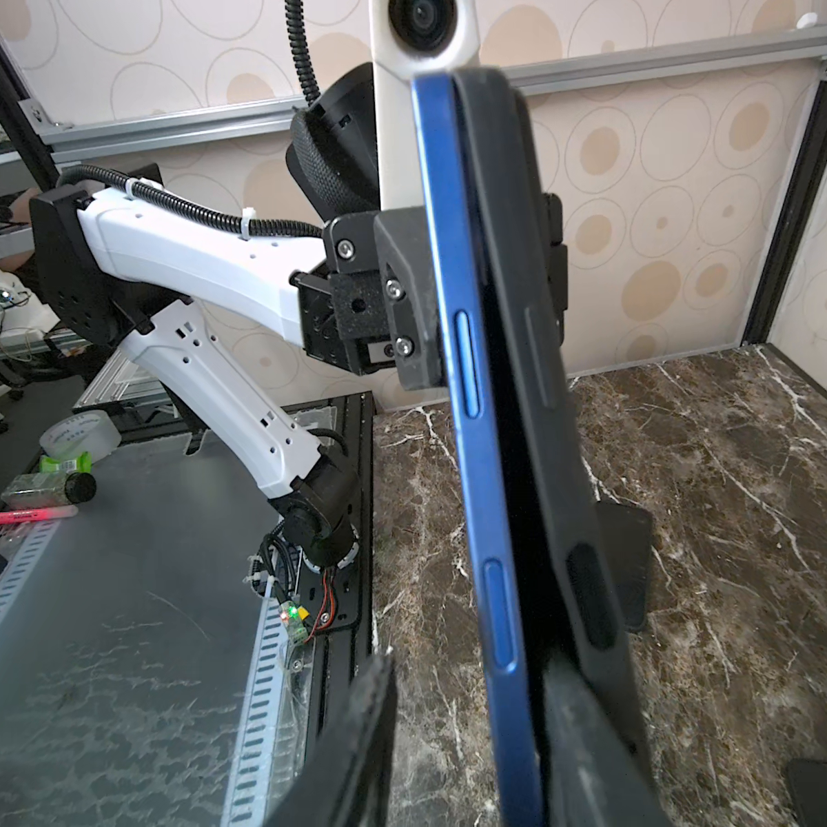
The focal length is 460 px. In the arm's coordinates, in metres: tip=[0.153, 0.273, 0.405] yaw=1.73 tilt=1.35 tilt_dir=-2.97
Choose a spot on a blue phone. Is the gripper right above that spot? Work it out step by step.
Blue phone: pixel (450, 219)
Going straight down, the gripper lands: below the picture
Offset right in the picture ≈ 0.005 m
Offset up in the picture ≈ 0.042 m
Picture right, in the arm's axes = (cos(yaw), sin(yaw)) = (cos(1.73), sin(1.73)) = (-0.159, 0.987)
Picture up, in the arm's axes = (-sin(yaw), cos(yaw)) = (-0.987, -0.159)
Move = offset right × picture right + offset up × picture up = 0.005 × (-0.159, 0.987) + 0.042 × (-0.987, -0.159) = (-0.042, -0.002) m
Target = tip + move = (0.153, 0.273) + (-0.042, -0.002) = (0.111, 0.271) m
Length of the move = √((-0.042)² + (-0.002)²) = 0.042 m
Lined up (within 0.02 m)? 0.042 ≥ 0.02, so no
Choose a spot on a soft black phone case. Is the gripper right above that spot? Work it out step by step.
Soft black phone case: pixel (606, 664)
Going straight down, the gripper lands: below the picture
Offset right in the picture ≈ 0.025 m
Offset up in the picture ≈ -0.007 m, ignoring height (the point only appears above the landing spot because of the viewpoint)
Picture right, in the arm's axes = (cos(yaw), sin(yaw)) = (cos(1.73), sin(1.73)) = (-0.159, 0.987)
Picture up, in the arm's axes = (-sin(yaw), cos(yaw)) = (-0.987, -0.159)
Move = offset right × picture right + offset up × picture up = 0.025 × (-0.159, 0.987) + (-0.007) × (-0.987, -0.159) = (0.003, 0.026) m
Target = tip + move = (0.153, 0.273) + (0.003, 0.026) = (0.156, 0.299) m
Length of the move = √(0.003² + 0.026²) = 0.026 m
Lined up (within 0.02 m)? 0.026 ≥ 0.02, so no
